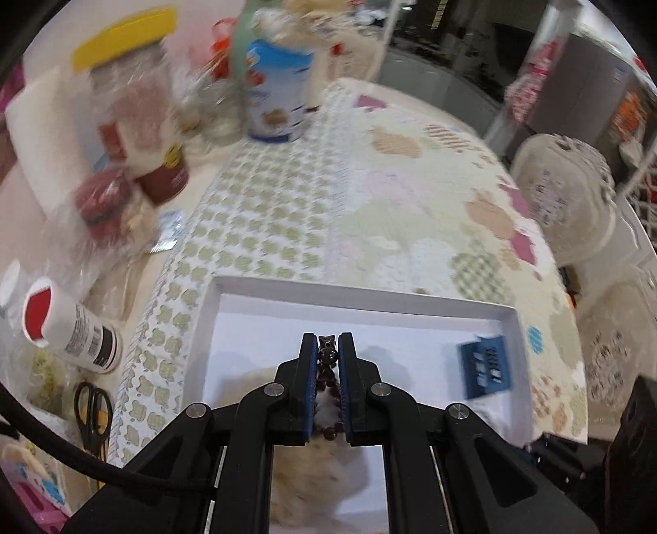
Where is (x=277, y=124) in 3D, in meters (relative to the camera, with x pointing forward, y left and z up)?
(0.338, 0.080, 0.237)

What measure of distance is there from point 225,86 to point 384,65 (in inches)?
115.52

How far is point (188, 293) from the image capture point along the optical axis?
0.731 feet

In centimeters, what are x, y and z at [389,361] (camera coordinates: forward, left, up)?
(22.1, -5.7, -8.0)

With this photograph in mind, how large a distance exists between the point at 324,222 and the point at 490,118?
7.880 feet

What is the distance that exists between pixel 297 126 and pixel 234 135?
0.107 metres

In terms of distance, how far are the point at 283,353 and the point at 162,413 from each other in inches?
5.07

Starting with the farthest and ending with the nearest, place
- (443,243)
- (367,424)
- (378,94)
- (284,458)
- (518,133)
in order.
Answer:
(518,133) → (378,94) → (443,243) → (284,458) → (367,424)

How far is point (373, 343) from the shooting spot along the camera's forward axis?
0.228 meters

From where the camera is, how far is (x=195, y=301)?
22.1 centimetres

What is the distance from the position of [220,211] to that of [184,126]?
21.3cm

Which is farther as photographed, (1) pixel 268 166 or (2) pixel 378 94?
(2) pixel 378 94

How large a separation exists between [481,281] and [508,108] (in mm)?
1922

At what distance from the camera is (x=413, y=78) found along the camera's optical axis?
86.92 inches

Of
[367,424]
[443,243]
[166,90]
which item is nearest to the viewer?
[367,424]

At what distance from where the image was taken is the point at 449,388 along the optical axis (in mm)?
214

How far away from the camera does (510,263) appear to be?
326 mm

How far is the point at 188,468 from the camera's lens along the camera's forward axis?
0.041 meters

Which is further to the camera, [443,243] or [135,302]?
[443,243]

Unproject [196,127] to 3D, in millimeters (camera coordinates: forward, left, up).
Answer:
(334, 228, 256)

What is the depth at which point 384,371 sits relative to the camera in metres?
0.216

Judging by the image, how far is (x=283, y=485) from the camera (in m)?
0.133

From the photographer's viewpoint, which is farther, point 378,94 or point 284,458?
point 378,94
